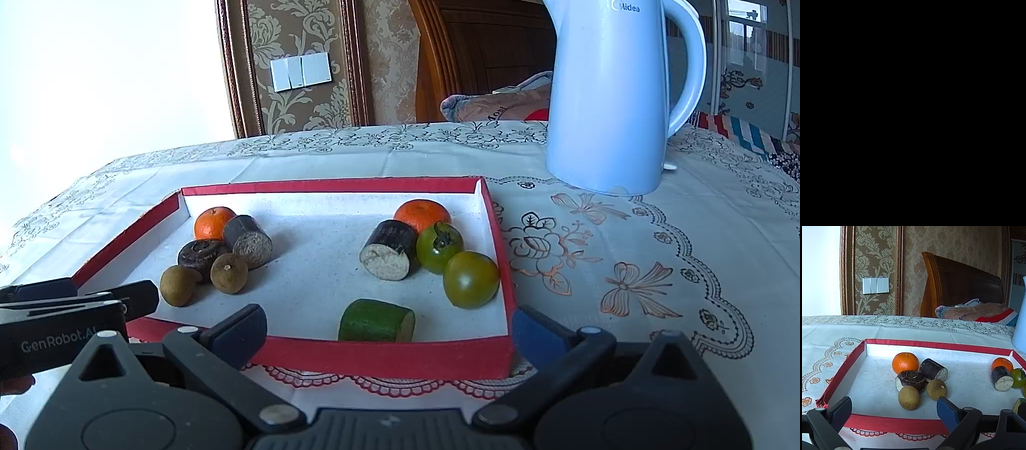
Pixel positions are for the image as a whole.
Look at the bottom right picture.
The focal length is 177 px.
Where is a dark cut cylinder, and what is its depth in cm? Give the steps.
Location: (933, 369)
Opposite edges: (920, 365), (945, 379)
Apparent size = sqrt((945 - 920)^2 + (379 - 365)^2) = 29 px
Real size: about 4.4 cm
Depth = focal length * real size / apparent size = 177 * 4.4 / 29 = 26.9 cm
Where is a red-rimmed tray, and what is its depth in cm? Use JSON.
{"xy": [896, 424], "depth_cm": 16.6}
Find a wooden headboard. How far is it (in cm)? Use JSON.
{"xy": [960, 285], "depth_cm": 137.8}
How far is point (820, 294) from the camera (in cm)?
79.3
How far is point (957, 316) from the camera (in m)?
1.072
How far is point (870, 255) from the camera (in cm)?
84.1
